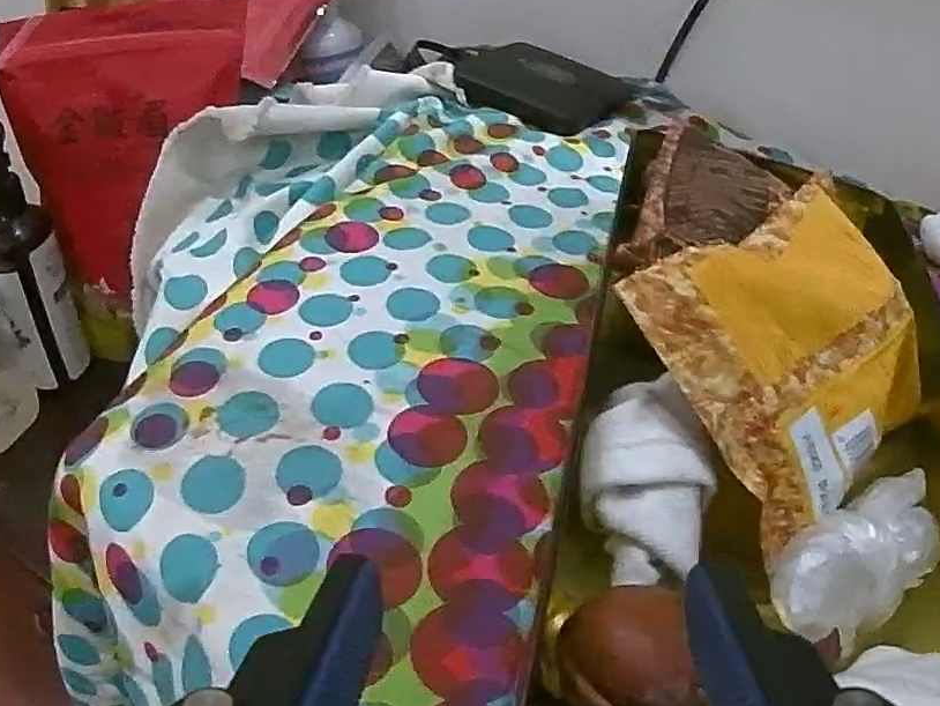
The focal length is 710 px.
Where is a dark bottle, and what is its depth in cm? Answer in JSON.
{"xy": [23, 275], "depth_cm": 36.7}
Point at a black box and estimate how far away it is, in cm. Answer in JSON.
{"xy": [543, 83], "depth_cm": 48.4}
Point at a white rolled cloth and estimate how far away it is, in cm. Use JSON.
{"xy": [648, 459], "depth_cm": 21.0}
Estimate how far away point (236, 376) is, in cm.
27.3
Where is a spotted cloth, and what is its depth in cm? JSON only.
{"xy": [313, 392], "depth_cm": 27.2}
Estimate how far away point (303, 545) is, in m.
0.221
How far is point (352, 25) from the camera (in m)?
0.554
